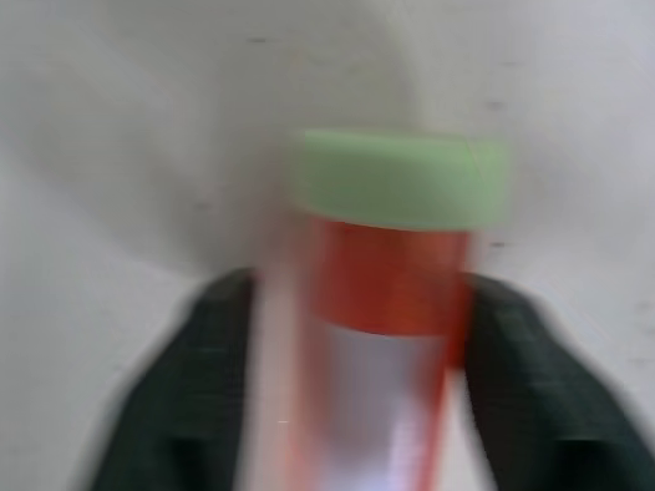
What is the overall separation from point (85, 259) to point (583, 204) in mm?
101

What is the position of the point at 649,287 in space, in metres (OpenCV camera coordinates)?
(0.068, 0.009, 0.106)

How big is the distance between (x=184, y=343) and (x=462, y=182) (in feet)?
0.180

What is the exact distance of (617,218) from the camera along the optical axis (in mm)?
101

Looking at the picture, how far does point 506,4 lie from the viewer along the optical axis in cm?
9.1

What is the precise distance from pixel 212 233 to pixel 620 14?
3.46 inches

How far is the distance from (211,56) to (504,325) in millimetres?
70

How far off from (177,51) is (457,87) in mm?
52

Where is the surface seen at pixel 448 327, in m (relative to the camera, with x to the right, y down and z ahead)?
(0.022, 0.015, 0.091)

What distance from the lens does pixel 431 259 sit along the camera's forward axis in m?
0.086

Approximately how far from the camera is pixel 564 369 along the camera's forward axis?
0.072m

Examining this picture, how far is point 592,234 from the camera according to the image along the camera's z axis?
0.100m

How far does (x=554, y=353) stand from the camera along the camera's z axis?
0.074 meters

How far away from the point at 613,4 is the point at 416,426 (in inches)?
3.44

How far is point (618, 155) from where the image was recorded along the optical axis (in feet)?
0.322

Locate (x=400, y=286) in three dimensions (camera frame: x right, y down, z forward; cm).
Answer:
(1.2, 0.7, 8.6)

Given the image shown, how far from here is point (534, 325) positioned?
3.14 inches

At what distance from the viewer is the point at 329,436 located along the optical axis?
0.096m
